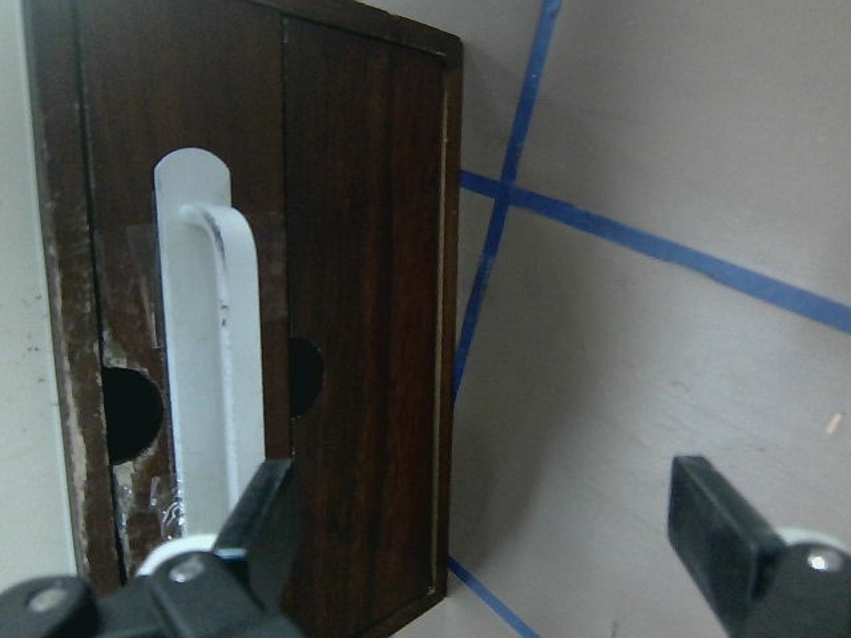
Operator: Please find the distance between the white handle @ (208, 255) and the gripper's fingertips. Give it in m. Number only.
Robot: 0.139
